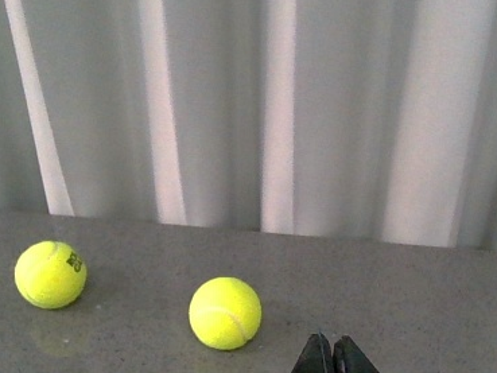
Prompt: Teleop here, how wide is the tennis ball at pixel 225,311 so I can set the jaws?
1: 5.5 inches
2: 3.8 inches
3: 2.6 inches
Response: 3

